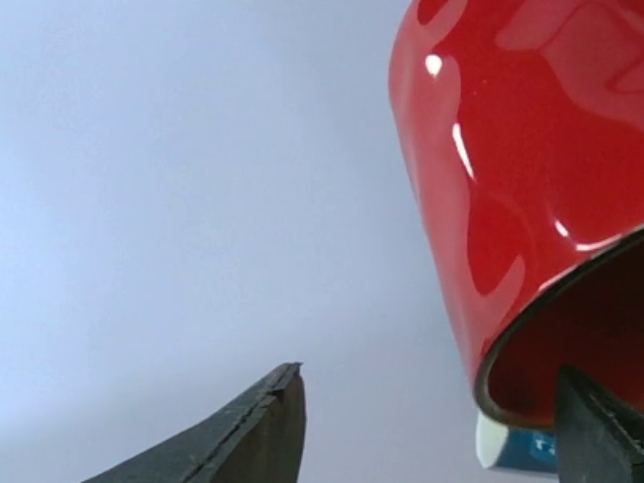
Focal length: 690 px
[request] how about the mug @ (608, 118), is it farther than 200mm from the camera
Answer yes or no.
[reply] no
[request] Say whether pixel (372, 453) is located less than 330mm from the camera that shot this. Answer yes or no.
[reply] no
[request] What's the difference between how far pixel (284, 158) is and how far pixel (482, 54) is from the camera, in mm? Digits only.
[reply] 430
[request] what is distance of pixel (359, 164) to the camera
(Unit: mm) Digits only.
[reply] 552
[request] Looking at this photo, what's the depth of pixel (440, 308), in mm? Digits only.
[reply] 559
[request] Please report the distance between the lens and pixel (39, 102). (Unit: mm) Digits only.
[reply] 555
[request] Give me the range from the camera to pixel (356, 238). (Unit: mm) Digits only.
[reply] 558
